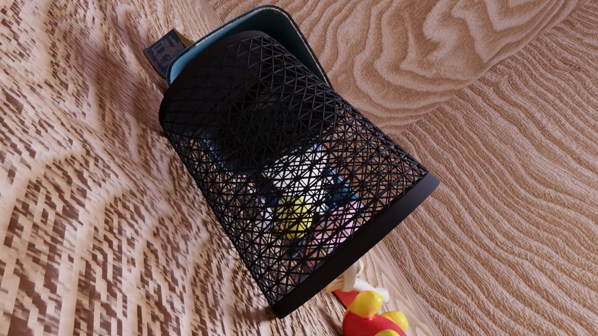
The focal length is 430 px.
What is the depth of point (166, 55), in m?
0.636
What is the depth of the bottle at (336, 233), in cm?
82.8
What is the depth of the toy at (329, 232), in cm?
71.9
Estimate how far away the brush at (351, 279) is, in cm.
67.9
